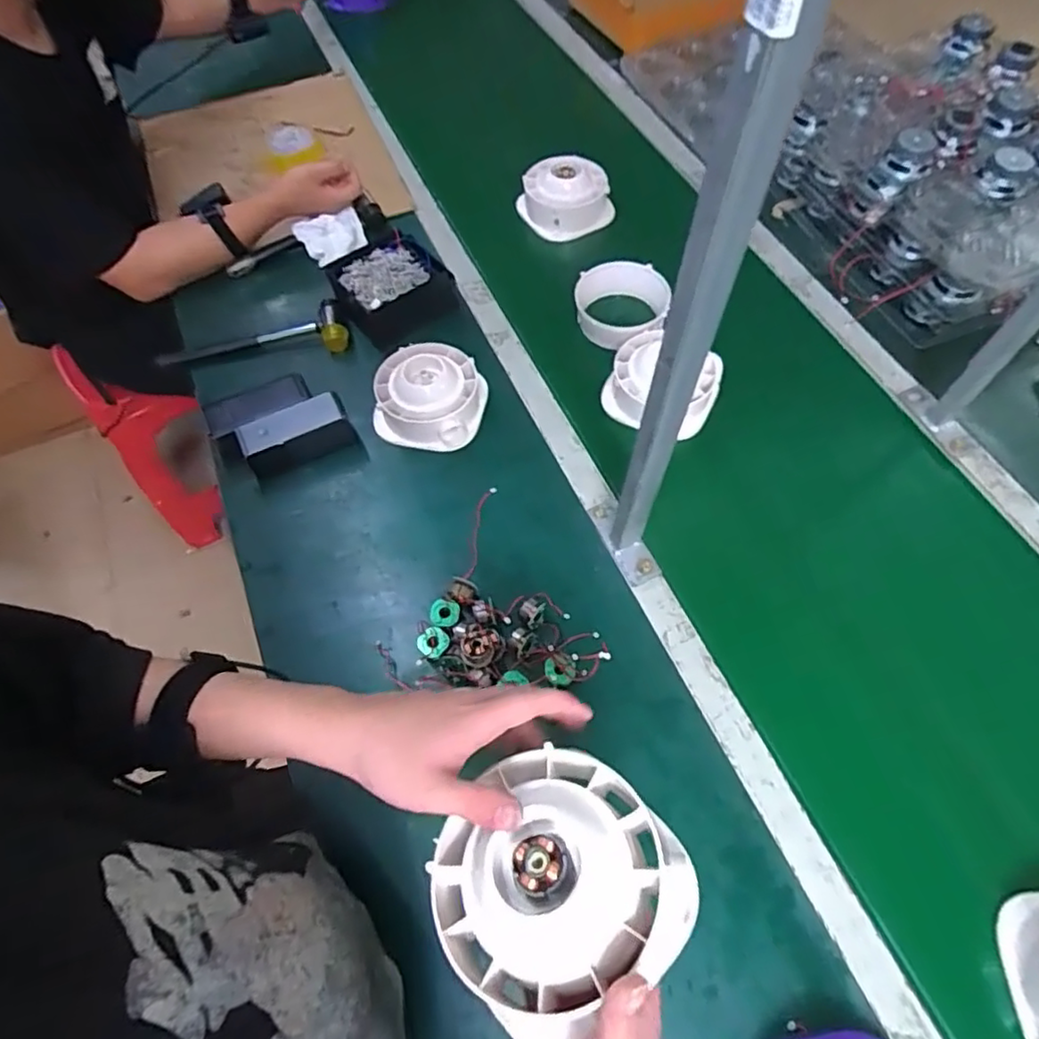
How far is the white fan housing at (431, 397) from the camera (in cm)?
80.1
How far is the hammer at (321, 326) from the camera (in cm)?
87.0
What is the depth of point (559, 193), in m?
0.959
